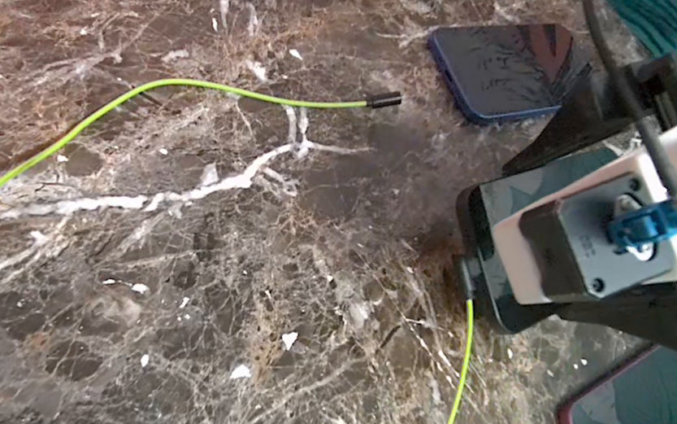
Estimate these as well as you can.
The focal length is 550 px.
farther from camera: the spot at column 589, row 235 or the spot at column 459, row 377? Farther: the spot at column 459, row 377
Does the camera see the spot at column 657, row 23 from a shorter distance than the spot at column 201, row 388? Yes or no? No
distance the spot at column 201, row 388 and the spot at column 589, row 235 My estimate is 15.2 centimetres.
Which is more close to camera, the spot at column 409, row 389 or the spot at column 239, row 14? The spot at column 409, row 389 is closest.
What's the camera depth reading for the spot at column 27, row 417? About 18.0 centimetres.
